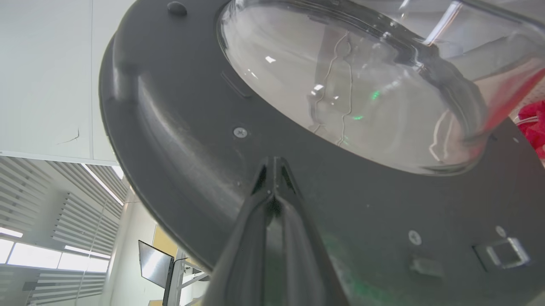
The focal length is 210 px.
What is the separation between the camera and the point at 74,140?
1.206 meters

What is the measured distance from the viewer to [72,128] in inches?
45.64

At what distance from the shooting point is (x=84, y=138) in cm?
120.8

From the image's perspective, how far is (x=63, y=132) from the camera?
45.46 inches
